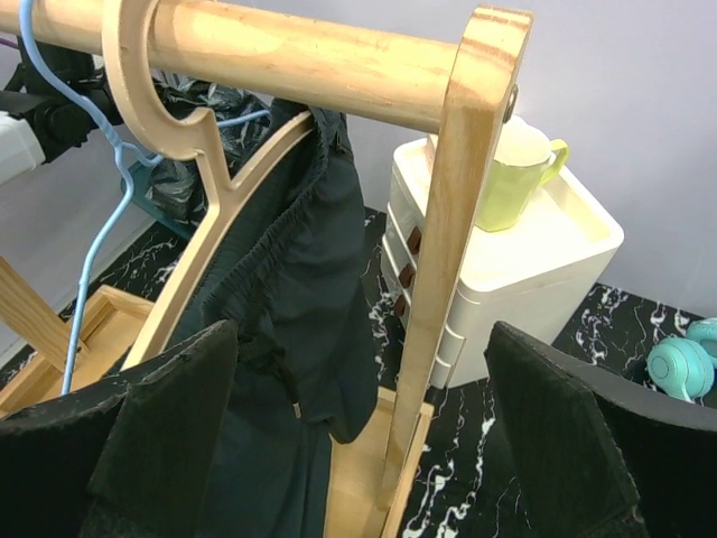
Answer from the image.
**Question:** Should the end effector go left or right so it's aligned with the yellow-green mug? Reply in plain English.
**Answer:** The lateral correction needed for the yellow-green mug is to the right.

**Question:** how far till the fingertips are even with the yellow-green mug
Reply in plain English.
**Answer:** For the fingertips to be even with the yellow-green mug, the arm must advance 30.7 centimetres.

